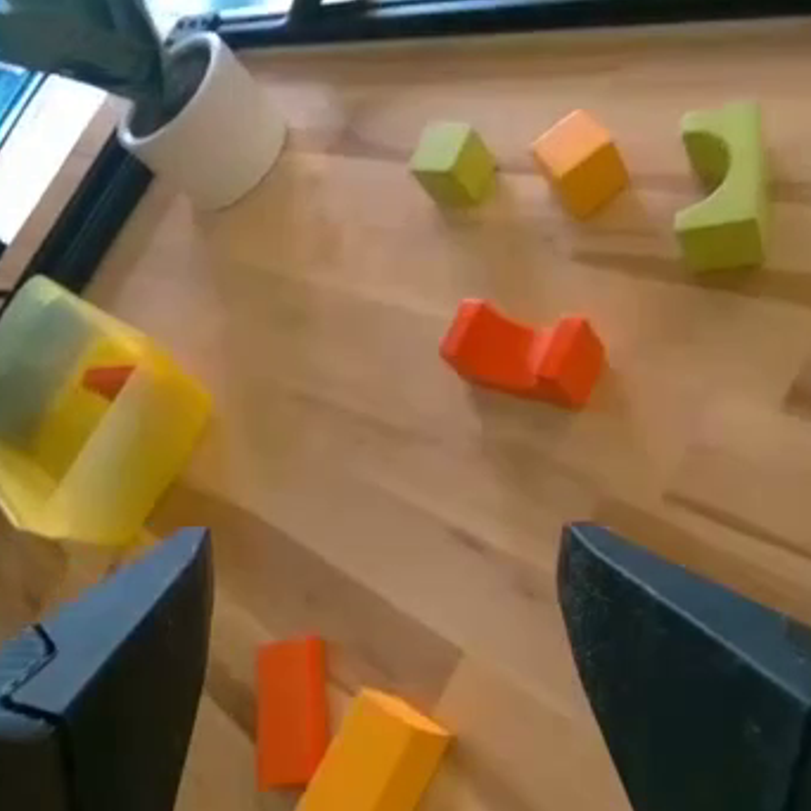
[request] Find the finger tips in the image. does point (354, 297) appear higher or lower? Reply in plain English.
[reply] Point (354, 297) is higher in the image.
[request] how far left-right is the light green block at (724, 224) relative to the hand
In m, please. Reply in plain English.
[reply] To line the gripper up with the light green block at (724, 224), it needs to move 0.144 m right.
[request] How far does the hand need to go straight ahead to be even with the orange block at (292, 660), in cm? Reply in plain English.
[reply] The gripper's remaining advance to be level with the orange block at (292, 660) is 18.8 cm.
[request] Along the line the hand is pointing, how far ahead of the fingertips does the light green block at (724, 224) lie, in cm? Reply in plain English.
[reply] The forward distance from the fingertips along the approach axis to the light green block at (724, 224) is 20.5 cm.
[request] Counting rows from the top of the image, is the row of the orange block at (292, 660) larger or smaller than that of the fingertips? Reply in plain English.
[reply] The row number is larger for the orange block at (292, 660).
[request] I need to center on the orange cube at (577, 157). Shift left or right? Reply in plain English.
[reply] Measured against the claw, the orange cube at (577, 157) lies right.
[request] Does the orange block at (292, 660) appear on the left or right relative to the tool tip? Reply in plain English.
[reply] To line up with the orange block at (292, 660), the gripper must shift left.
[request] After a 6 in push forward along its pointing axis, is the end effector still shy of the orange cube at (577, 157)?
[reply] Yes.
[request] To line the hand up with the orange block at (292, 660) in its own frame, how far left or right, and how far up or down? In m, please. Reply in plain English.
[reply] Aligning the claw with the orange block at (292, 660) in the tool frame takes 0.023 m left and 0.163 m down.
